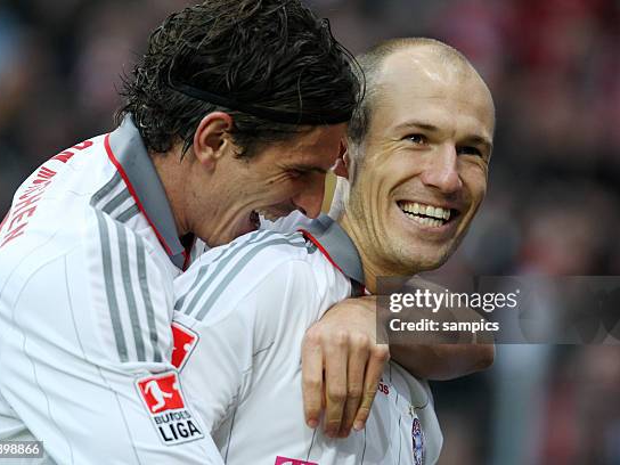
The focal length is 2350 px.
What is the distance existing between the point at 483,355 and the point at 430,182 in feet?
2.83

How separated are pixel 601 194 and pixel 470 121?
8.43 m

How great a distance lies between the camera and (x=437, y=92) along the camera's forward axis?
5687mm

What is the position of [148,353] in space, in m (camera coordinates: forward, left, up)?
(4.47, 0.31, -0.23)

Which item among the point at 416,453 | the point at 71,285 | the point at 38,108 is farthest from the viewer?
the point at 38,108

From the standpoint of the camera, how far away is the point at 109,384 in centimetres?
439

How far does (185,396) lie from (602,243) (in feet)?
30.4

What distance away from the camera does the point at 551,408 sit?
1155 centimetres

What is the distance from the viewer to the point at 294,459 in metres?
4.88

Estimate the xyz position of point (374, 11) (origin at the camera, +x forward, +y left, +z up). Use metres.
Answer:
(14.55, -0.40, 1.36)

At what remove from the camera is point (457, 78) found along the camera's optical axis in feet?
18.8

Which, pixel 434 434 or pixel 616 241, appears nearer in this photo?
pixel 434 434

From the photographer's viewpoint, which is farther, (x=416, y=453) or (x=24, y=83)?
(x=24, y=83)

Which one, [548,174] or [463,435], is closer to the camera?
[463,435]

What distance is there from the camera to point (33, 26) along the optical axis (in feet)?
44.2

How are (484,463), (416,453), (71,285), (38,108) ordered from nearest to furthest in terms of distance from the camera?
(71,285)
(416,453)
(484,463)
(38,108)

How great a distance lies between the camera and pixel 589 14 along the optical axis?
15169mm

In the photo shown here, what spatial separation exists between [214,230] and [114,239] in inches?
35.9

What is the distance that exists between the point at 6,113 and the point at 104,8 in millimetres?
1208

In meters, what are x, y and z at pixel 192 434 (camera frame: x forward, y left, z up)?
(4.43, 0.22, -0.38)

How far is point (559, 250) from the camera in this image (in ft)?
43.0

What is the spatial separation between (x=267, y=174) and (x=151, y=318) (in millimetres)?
961

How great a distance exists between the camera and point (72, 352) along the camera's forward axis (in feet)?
14.5
